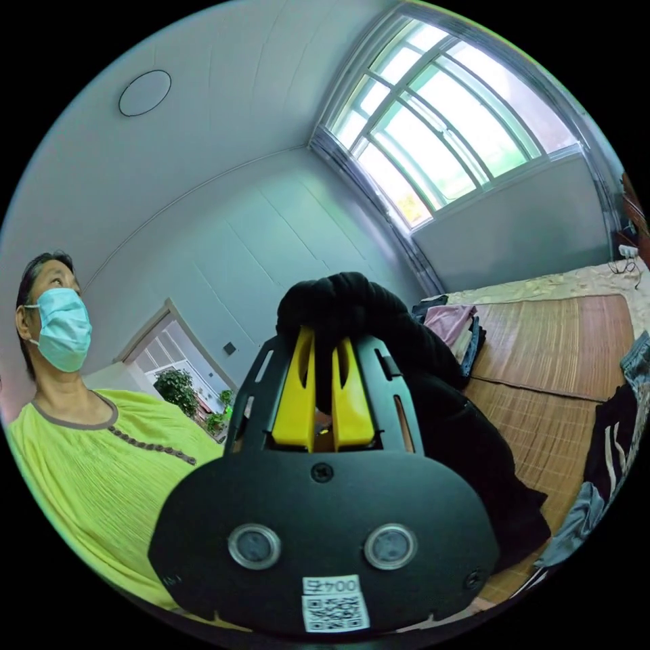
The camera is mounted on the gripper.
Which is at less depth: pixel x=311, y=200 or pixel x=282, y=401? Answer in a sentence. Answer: Measured from the camera, the closer of pixel x=311, y=200 and pixel x=282, y=401 is pixel x=282, y=401.
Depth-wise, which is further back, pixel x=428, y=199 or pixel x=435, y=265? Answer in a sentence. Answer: As for pixel x=428, y=199 and pixel x=435, y=265, the farther away is pixel x=435, y=265.
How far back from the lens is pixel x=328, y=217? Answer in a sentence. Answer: The scene depth at pixel x=328, y=217 is 1.96 m.
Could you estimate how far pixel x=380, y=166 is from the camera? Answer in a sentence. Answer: The camera sees pixel x=380, y=166 at a depth of 1.66 m.
